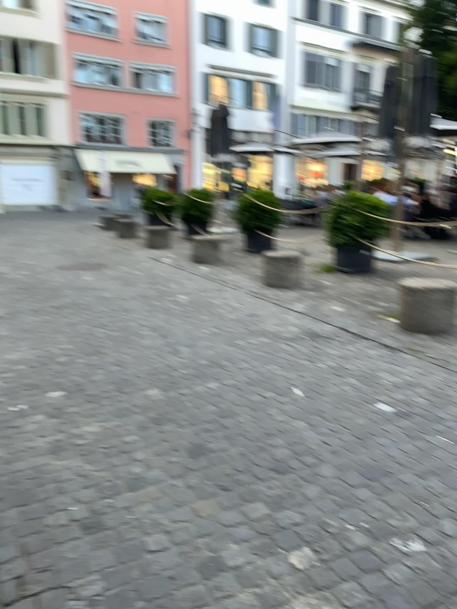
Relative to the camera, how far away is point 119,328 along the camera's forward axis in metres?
4.60

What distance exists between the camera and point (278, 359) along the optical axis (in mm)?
3809

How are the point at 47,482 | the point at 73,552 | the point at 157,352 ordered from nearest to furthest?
1. the point at 73,552
2. the point at 47,482
3. the point at 157,352

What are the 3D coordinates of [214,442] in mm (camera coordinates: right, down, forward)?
(-67, 733, 2578)

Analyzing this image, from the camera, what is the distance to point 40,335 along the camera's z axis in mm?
4402

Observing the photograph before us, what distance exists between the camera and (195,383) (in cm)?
336

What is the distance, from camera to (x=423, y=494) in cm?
213

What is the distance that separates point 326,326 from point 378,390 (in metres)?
1.60

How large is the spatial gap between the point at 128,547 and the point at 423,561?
3.41ft

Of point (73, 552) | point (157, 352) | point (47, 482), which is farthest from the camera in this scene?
point (157, 352)

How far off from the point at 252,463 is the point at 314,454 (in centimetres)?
31

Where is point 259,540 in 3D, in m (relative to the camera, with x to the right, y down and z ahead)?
(0.12, 0.89, 1.87)

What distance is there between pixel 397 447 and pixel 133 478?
129 centimetres

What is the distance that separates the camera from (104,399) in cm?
311

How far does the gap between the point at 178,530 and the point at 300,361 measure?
2.01m

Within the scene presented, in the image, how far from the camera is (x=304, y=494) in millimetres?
2131

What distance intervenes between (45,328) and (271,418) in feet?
8.61

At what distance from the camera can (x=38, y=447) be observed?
2570 mm

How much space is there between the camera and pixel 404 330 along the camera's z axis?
4719 millimetres

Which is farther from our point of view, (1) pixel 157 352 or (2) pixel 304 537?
(1) pixel 157 352

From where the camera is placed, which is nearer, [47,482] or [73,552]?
[73,552]

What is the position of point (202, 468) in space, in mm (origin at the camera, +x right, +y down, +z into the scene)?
(-116, 787, 2342)
